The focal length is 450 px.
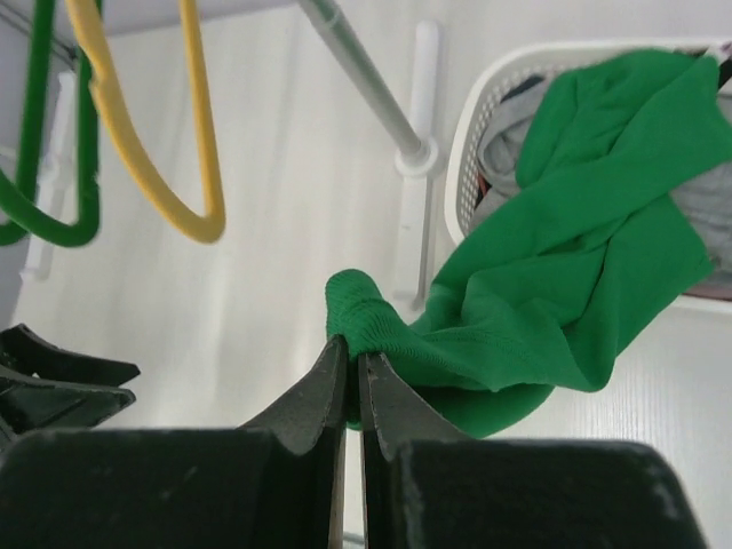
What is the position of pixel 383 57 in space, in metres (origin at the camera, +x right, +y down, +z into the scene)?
(0.024, -0.297, 0.601)

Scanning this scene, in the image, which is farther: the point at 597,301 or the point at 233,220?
the point at 233,220

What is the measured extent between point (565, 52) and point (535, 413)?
0.361 m

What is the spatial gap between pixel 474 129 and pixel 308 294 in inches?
10.77

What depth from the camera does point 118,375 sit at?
0.458 m

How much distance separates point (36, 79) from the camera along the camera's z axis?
0.838ft

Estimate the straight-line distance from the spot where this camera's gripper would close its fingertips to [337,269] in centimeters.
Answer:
41.2

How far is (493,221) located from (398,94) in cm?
30.6

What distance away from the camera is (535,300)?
12.34 inches

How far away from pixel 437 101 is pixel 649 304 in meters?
0.349

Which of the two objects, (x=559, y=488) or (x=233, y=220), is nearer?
(x=559, y=488)

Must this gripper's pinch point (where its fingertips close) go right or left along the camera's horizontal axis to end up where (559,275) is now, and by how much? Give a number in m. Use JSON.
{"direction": "right", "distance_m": 0.146}

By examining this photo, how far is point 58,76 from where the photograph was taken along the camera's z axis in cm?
84.9

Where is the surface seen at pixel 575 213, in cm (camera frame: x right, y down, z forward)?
(16.3, -5.0, 34.5)

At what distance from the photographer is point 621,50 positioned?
416 millimetres

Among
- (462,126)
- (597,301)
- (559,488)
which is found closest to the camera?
(559,488)

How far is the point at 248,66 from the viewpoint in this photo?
676mm

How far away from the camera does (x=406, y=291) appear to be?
50.6 cm

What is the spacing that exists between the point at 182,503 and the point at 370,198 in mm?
546

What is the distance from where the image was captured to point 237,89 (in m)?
0.673

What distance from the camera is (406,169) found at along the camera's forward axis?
53.0 cm

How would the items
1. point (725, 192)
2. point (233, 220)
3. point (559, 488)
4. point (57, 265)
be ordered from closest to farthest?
point (559, 488) < point (725, 192) < point (233, 220) < point (57, 265)

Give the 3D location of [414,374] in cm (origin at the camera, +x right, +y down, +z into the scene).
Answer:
(1.6, 3.2, 15.1)

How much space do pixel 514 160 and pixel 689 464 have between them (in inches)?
12.85

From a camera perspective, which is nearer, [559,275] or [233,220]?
[559,275]

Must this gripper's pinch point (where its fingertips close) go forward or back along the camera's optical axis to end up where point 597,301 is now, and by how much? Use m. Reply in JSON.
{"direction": "forward", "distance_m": 0.176}

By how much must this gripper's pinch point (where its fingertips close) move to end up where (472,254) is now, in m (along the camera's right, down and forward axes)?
(0.086, -0.039, 0.197)
